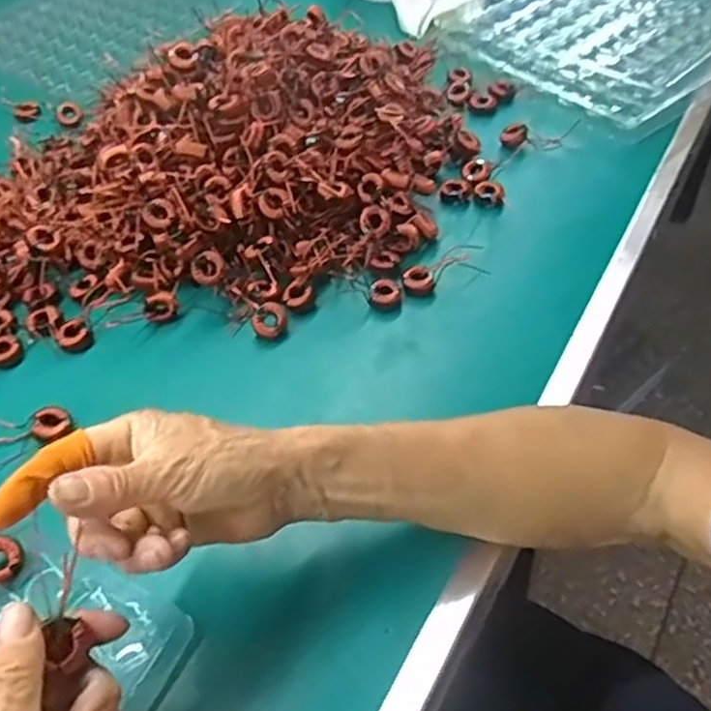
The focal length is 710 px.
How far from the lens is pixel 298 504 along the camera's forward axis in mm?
380

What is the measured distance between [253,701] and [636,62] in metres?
0.68

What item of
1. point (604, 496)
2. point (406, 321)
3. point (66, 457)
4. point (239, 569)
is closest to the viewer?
point (66, 457)

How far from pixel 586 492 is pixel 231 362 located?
27.8 centimetres

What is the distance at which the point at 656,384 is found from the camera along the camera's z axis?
49.79 inches

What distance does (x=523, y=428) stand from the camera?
40.3 centimetres

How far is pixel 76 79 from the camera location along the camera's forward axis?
2.715 ft

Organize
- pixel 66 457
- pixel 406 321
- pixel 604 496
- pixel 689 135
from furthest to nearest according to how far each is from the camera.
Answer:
pixel 689 135 → pixel 406 321 → pixel 604 496 → pixel 66 457

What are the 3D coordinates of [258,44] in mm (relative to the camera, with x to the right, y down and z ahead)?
(-90, -291, 653)

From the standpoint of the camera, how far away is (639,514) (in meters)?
0.39

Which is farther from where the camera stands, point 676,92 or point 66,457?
point 676,92

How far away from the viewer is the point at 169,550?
1.104ft

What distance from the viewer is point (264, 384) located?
53.5cm

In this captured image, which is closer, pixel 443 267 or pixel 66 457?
pixel 66 457

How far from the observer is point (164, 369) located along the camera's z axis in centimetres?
55.1

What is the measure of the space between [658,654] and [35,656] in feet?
3.20

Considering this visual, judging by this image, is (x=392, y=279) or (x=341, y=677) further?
(x=392, y=279)

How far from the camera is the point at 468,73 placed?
2.465ft

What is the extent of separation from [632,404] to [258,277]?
930 millimetres

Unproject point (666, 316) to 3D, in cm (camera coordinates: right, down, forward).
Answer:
(60.7, -7.6, 138.7)

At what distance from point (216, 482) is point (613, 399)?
1.05 metres

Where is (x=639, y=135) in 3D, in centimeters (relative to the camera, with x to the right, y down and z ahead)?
(27.9, -21.5, 68.9)

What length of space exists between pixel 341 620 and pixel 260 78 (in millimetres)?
425
